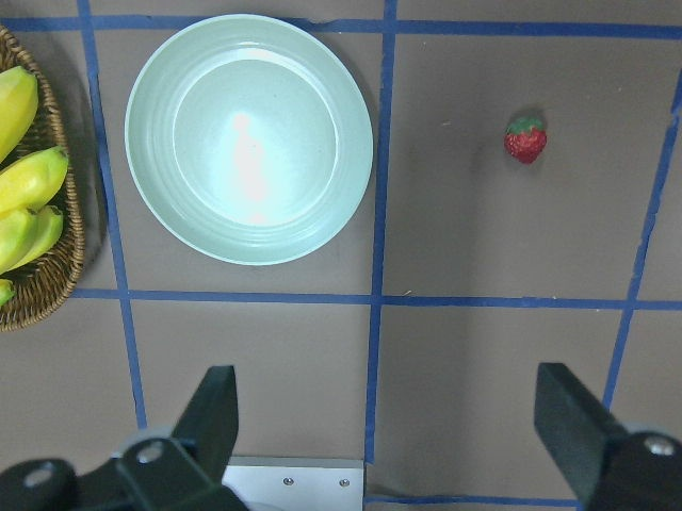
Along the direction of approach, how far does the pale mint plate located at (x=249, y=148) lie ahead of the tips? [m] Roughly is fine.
around 0.28 m

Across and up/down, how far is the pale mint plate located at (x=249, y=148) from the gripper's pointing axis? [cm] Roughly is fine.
10 cm to the left / 7 cm up

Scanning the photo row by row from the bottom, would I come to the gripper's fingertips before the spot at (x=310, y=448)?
no

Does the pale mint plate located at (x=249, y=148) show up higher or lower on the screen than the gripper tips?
higher

